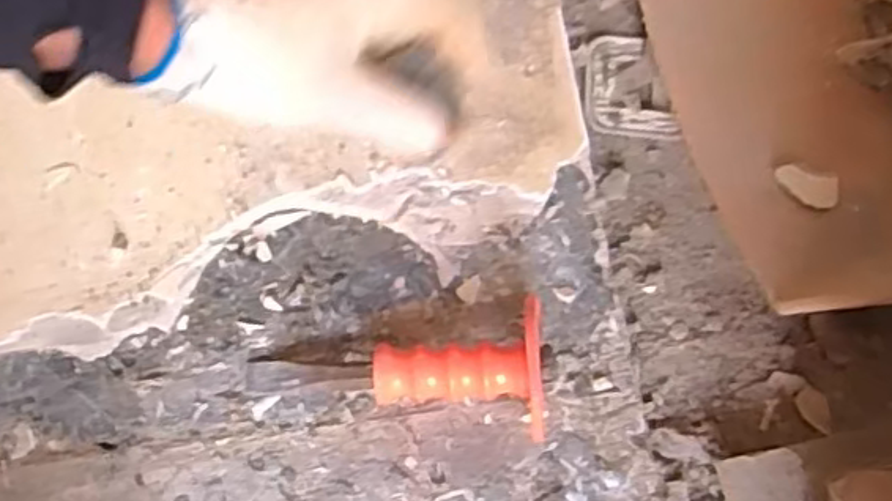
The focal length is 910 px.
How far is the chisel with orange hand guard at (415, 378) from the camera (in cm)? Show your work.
Opposite edges: (249, 382), (542, 364)
Real size ≈ 16.6 cm
Size in the image = sqrt((542 - 249)^2 + (382 - 364)^2) = 294 px
Distance from the camera = focal length * real size / size in the image = 910 * 16.6 / 294 = 51.4 cm
